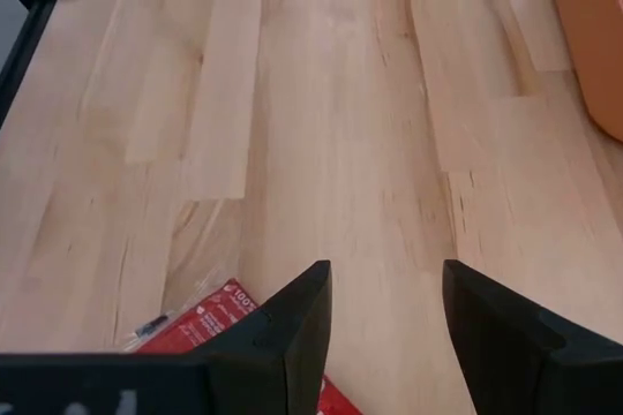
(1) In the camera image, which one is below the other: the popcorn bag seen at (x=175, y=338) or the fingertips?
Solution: In the camera image, the popcorn bag seen at (x=175, y=338) is below the fingertips.
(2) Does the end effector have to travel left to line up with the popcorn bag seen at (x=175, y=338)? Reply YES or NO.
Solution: YES
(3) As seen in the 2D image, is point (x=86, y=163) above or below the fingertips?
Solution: In the 2D image, point (x=86, y=163) is above the fingertips.
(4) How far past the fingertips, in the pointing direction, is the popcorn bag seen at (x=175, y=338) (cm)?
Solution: The popcorn bag seen at (x=175, y=338): 6.5 centimetres.
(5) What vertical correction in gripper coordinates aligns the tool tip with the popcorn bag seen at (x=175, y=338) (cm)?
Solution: Move the gripper 7.8 centimetres down.
